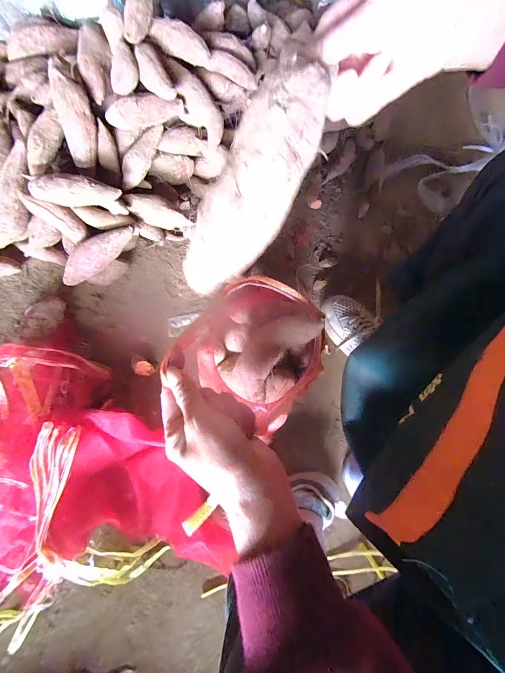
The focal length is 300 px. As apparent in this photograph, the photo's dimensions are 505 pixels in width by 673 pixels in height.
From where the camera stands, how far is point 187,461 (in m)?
0.21

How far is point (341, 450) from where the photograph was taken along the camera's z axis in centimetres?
60.4

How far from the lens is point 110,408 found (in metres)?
0.59

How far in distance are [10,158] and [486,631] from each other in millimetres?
862

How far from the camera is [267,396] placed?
1.101 ft

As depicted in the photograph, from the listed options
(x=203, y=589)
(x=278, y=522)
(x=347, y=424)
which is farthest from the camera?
(x=203, y=589)

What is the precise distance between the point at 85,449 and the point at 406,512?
1.672ft

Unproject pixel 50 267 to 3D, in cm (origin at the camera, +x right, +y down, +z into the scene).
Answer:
(-46.5, -15.8, 69.2)

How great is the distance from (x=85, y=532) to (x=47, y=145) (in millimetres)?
716

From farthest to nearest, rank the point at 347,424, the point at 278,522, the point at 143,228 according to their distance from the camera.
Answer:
the point at 143,228 > the point at 347,424 > the point at 278,522

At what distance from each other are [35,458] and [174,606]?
36.6 cm

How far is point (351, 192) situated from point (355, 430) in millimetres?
584

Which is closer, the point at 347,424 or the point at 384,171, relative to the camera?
the point at 347,424

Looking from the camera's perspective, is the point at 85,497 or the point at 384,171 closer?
the point at 85,497

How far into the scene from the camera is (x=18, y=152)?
58.3 centimetres

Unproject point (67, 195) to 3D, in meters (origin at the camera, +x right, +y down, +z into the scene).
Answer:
(-0.343, -0.261, 0.559)

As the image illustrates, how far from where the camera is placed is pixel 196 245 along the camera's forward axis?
226 millimetres

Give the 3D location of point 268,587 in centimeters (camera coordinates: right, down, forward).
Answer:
(0.9, 13.7, 16.4)

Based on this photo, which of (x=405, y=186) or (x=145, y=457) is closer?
(x=145, y=457)

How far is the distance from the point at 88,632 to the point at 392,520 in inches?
25.01

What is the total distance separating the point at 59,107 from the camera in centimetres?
53.5

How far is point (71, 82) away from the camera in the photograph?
53.7cm

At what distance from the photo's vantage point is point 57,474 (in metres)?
0.46
